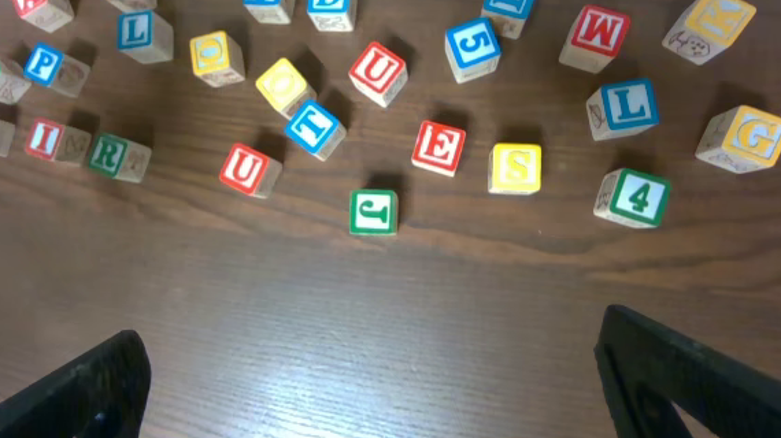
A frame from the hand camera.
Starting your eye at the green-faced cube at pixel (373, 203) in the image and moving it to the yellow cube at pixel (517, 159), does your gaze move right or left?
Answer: Right.
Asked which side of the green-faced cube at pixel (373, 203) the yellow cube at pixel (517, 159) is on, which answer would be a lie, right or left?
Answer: Left.
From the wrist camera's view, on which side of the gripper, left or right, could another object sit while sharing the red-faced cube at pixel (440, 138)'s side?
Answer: Right.
